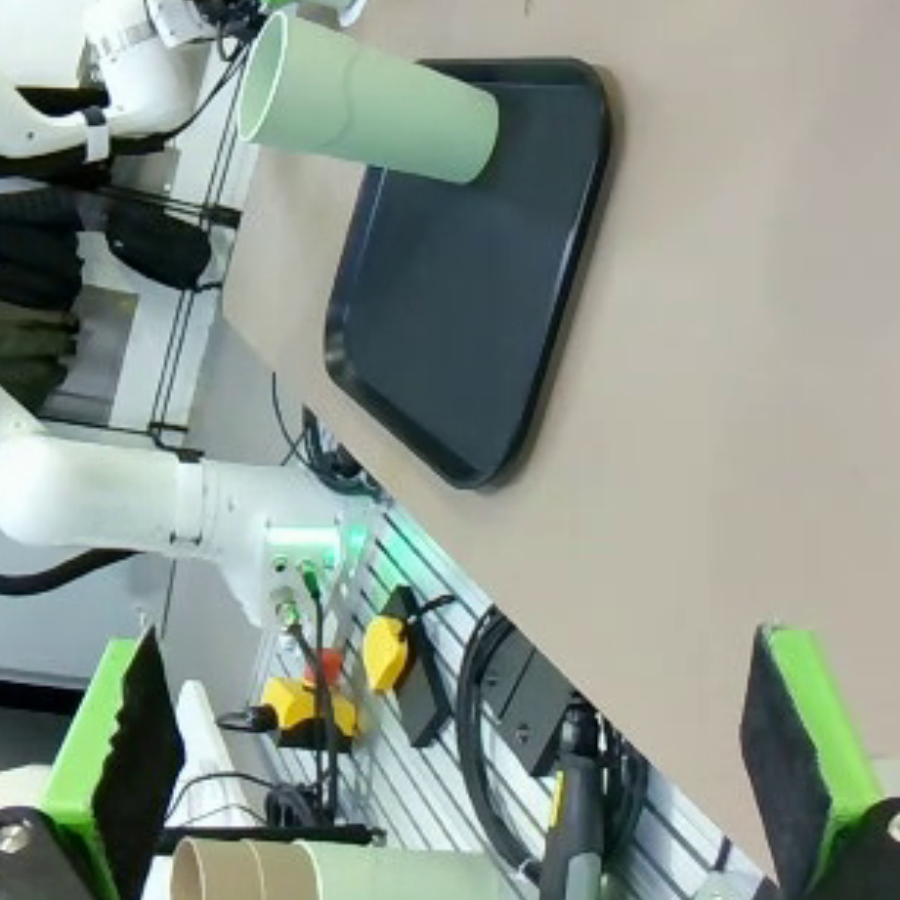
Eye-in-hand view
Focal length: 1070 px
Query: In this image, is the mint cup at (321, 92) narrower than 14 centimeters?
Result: yes
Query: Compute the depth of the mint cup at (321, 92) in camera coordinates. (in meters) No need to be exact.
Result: 0.63 meters
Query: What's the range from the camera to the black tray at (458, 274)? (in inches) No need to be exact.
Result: 28 inches
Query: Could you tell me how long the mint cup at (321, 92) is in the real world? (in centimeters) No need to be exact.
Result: 17 centimeters
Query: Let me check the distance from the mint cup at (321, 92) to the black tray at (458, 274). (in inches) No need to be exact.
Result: 6 inches
